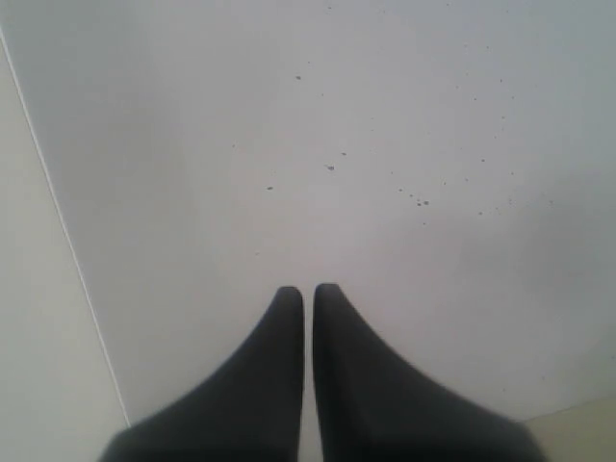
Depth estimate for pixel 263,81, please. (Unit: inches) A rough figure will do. Maybe 22 in.
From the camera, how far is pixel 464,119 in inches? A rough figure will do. It's about 23 in away.
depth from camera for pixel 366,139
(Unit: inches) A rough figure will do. Estimated at 23 in.
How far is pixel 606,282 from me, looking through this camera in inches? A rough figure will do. Maybe 23 in.
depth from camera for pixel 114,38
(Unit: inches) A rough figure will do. I'd estimate 22 in.
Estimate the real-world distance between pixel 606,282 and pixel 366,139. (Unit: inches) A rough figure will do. ~13 in
